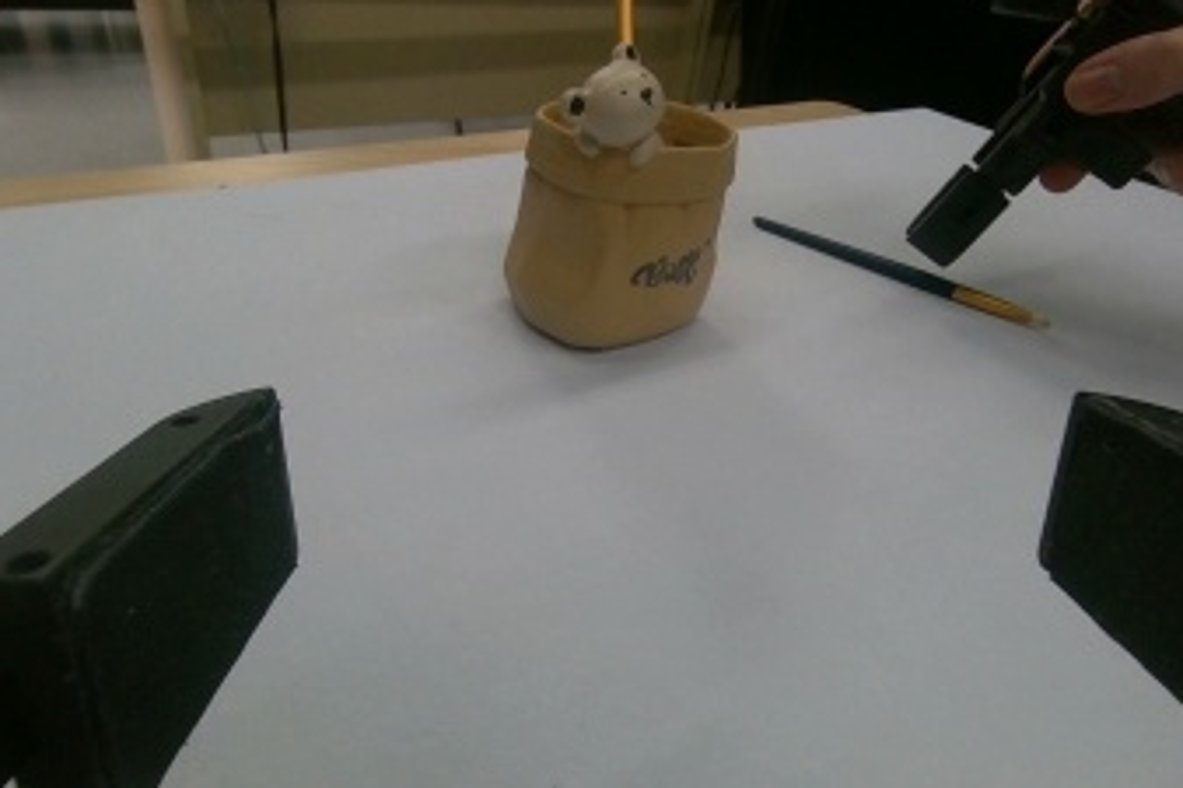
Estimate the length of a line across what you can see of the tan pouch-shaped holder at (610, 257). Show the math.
Real span ~ 7.5 cm
Opposite edges: (519, 205), (715, 241)
Span in pixels = sqrt((715 - 519)**2 + (241 - 205)**2) = 199 px
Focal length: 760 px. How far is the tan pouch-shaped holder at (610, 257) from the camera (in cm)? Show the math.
Distance = focal length * real span / span in pixels = 760 * 7.5 / 199 = 28.6 cm
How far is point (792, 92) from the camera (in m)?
1.549
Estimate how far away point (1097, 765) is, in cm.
17.3
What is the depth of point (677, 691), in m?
0.177
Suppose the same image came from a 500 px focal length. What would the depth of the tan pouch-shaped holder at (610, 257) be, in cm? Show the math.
Distance = focal length * real span / span in pixels = 500 * 7.5 / 199 = 18.8 cm
